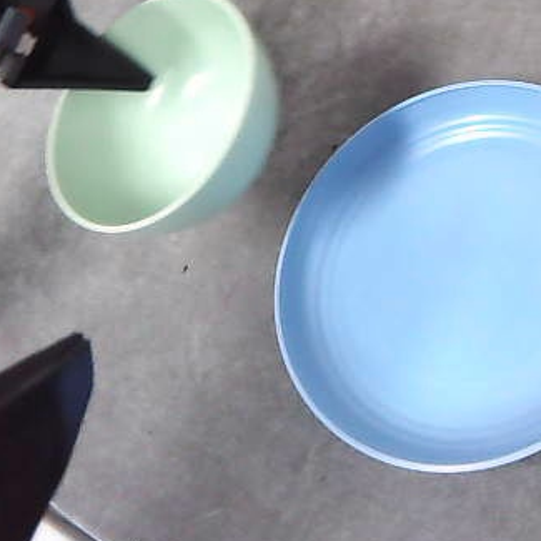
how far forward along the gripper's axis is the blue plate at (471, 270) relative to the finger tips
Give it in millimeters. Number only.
230
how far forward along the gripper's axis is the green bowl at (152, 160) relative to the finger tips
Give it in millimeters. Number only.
291
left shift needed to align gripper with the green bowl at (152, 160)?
yep
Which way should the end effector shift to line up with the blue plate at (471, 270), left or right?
right
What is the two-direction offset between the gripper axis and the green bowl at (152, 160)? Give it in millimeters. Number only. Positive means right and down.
[-121, 72]
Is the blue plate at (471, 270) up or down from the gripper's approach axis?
down
